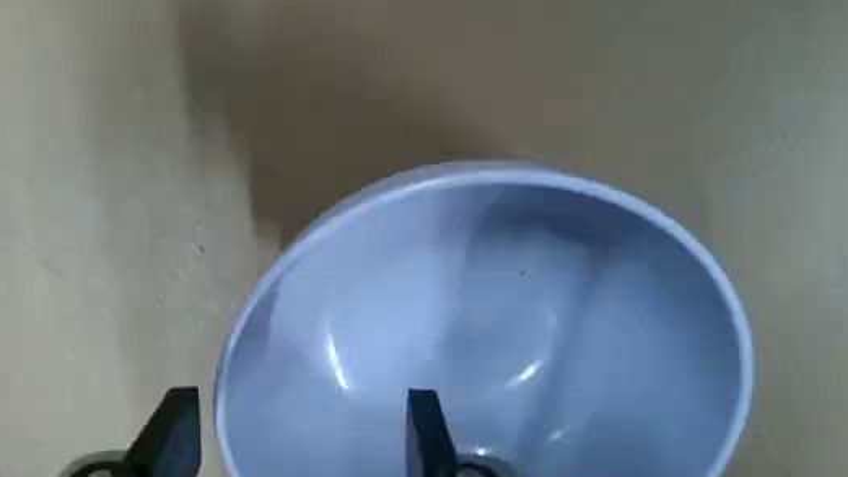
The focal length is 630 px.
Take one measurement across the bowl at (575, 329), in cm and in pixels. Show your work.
Actual size ≈ 13.2 cm
Edge pixels: (215, 417), (741, 306)
Apparent size = sqrt((741 - 215)^2 + (417 - 306)^2) = 538 px
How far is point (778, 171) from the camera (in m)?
0.20
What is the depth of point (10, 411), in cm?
22.9
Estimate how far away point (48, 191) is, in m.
0.20
